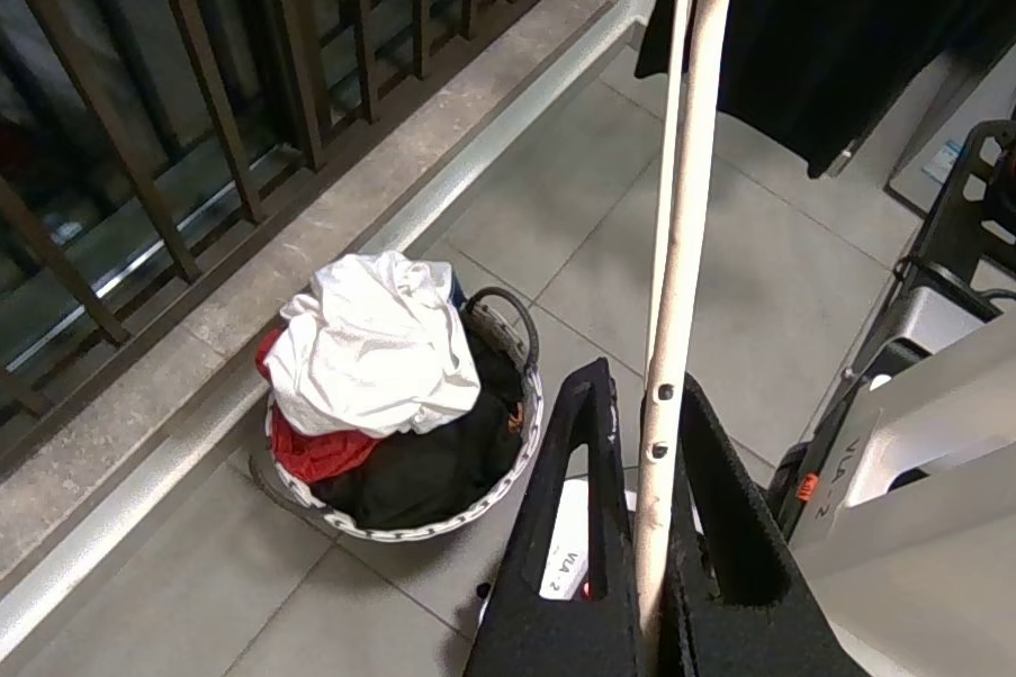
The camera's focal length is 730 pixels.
When the dark garment @ [824, 60] is moved to the white garment @ [368, 361], does it go right or left in the photo?
a. right
b. left

b

In image coordinates, must the white garment @ [368, 361] move up or down to reach the dark garment @ [824, 60]?
a. up
b. down

a

Direction check: does moving the laundry basket @ [484, 322] to the dark garment @ [824, 60] mean going left or right in the image?
a. right
b. left

a

Considering the gripper fingers open to 100 mm, is the white garment @ [368, 361] narrow enough to fit between them?
a. Yes
b. No

b

To place the dark garment @ [824, 60] at the laundry basket @ [484, 322], would a person move it down or up in the picture?
a. down
b. up

a

